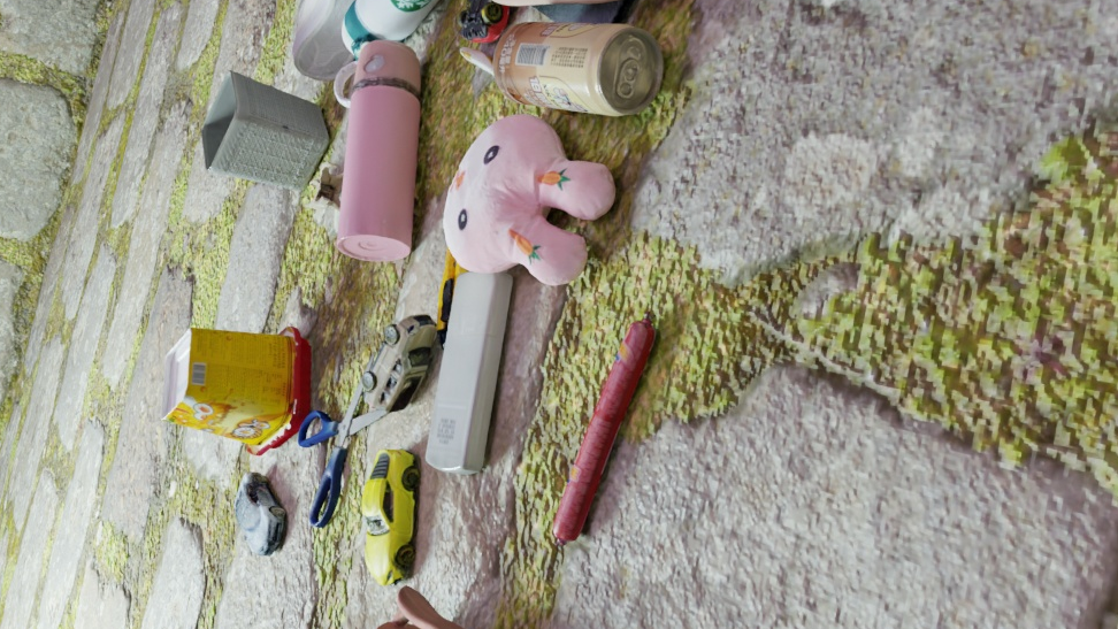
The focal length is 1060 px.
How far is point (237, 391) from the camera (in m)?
1.00
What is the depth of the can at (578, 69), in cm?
70.7
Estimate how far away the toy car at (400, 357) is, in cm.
84.8
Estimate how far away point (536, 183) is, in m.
0.72
